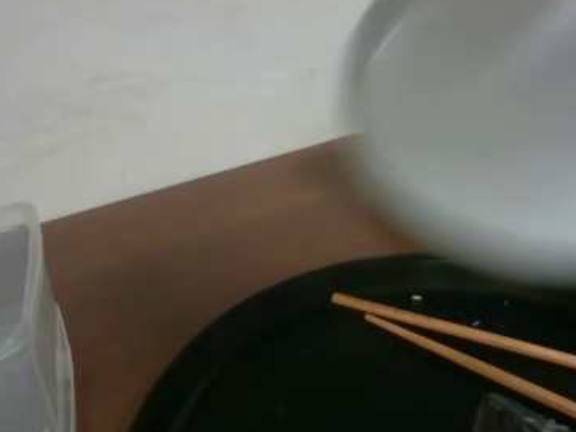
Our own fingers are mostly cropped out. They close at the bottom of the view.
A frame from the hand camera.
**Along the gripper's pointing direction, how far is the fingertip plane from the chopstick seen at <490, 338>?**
About 20.8 centimetres.

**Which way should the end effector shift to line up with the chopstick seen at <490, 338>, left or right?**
Right.

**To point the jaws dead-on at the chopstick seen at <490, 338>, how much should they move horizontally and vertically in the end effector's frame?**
17.7 centimetres to the right, then 13.5 centimetres down.

